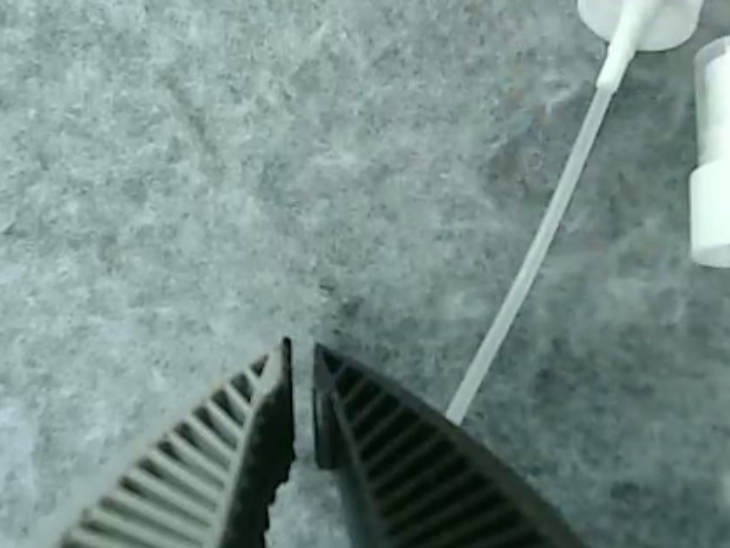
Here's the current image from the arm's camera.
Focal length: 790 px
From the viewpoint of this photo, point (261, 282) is 148 millimeters away.
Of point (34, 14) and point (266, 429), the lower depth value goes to point (266, 429).
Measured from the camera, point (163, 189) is 154 millimeters away.
